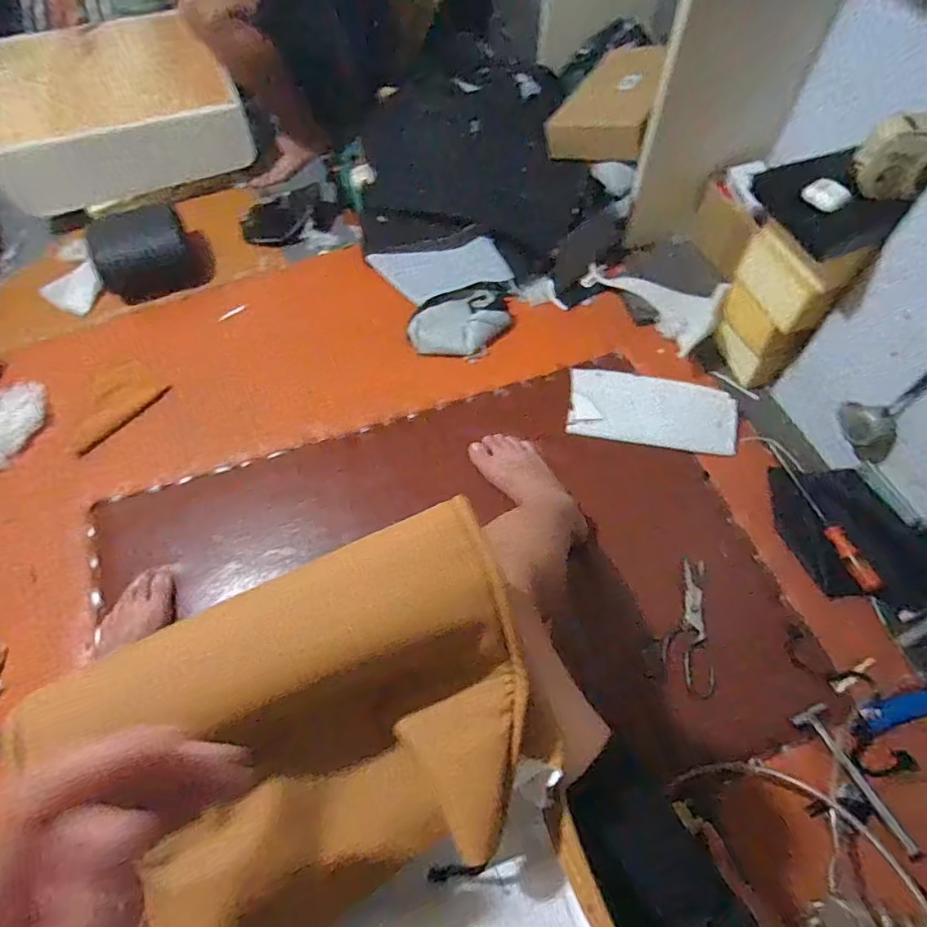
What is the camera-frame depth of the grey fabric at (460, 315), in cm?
107.1
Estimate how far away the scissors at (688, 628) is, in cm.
78.2
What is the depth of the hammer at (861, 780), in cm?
68.9
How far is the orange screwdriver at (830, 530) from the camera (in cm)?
84.1
